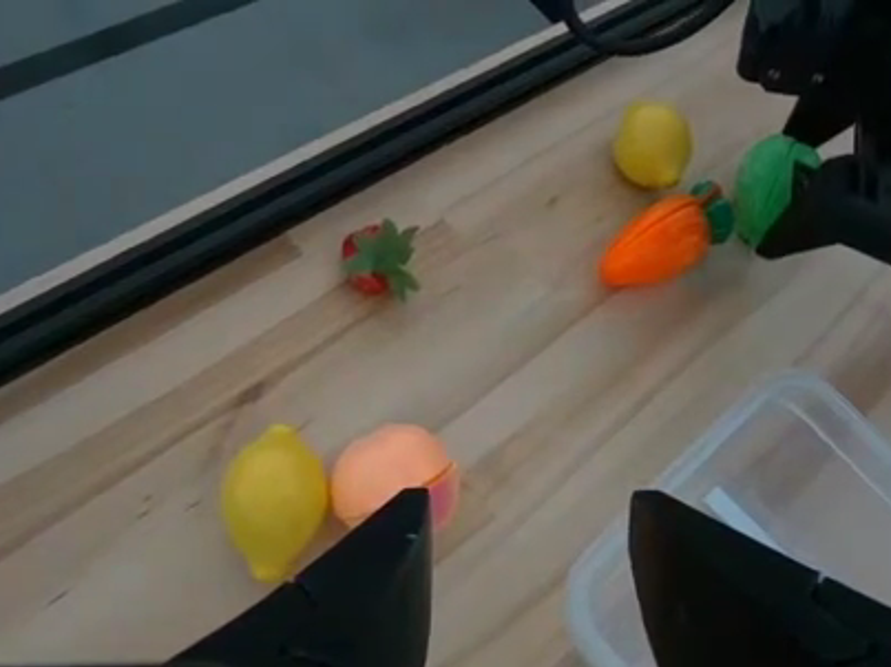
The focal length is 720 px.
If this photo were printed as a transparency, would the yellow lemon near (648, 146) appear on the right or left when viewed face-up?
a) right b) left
a)
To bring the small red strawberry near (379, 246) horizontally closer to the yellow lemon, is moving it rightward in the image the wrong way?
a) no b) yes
a)
